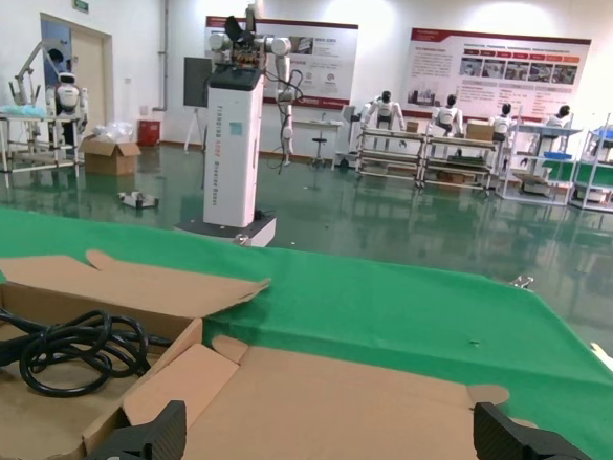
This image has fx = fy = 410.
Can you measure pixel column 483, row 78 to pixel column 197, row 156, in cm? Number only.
450

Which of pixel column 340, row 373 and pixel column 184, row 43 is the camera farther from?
pixel column 184, row 43

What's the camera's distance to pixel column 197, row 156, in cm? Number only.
659

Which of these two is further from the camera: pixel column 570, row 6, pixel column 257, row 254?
pixel column 570, row 6

